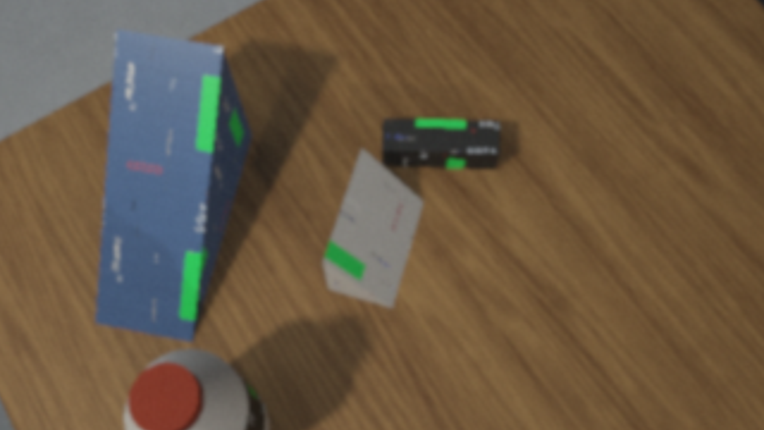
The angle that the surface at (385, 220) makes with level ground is 55°.
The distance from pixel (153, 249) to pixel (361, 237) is 12.4 centimetres.
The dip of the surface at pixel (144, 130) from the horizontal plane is 38°.
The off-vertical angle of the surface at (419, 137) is 88°.
